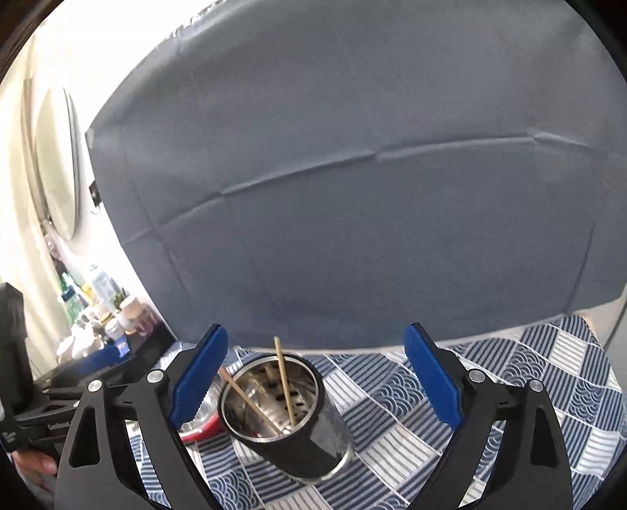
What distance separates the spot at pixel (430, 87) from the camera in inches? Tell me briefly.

Around 7.4 inches.

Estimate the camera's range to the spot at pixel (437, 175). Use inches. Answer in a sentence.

The spot at pixel (437, 175) sits about 9.2 inches away.

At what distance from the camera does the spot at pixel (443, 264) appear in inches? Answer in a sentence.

Its depth is about 11.3 inches.

